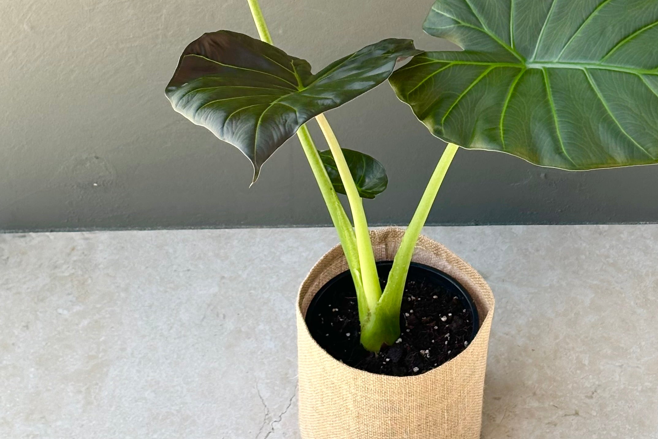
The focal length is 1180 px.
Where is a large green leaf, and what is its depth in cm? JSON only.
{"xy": [573, 63], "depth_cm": 97.2}
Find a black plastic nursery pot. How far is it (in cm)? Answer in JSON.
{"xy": [420, 321], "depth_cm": 114.4}
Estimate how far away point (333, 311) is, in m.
1.156
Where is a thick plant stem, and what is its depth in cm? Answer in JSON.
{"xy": [315, 163], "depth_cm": 105.2}
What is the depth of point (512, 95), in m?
0.953
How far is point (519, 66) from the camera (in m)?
0.989
